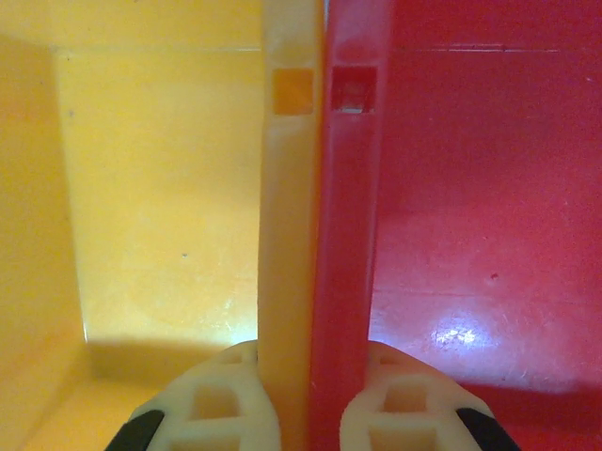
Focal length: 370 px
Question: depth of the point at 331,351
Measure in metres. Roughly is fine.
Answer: The point at 331,351 appears at a camera distance of 0.07 m.

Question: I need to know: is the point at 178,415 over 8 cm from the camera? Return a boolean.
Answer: False

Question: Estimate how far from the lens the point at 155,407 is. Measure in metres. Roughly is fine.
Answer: From the lens, the point at 155,407 is about 0.06 m away.

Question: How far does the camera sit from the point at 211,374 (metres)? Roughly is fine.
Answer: The camera is separated from the point at 211,374 by 0.07 m.

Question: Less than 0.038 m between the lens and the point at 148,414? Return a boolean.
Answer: False

